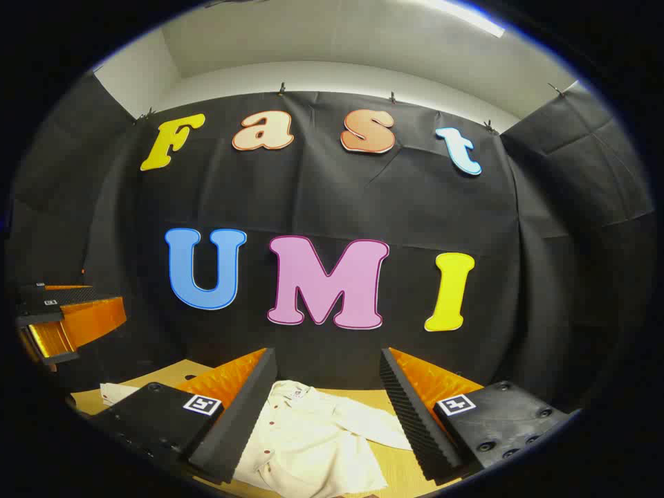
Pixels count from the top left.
* **nearest to cam (the point at (311, 403)|the point at (271, 117)):** point at (311, 403)
* **the point at (403, 234) depth value (cm):** 72.1
* **real distance the point at (295, 376) to the point at (403, 234) (cm):** 69.3
* **the point at (295, 376) observed depth (cm):** 67.8
* **the point at (482, 307) distance from the point at (311, 403) (cm):** 75.1
* **the point at (349, 233) depth estimate (cm):** 70.9
* **the point at (324, 318)–the point at (271, 117) distance (cm):** 92.5
* **the point at (482, 307) z distance from camera (cm):** 71.5
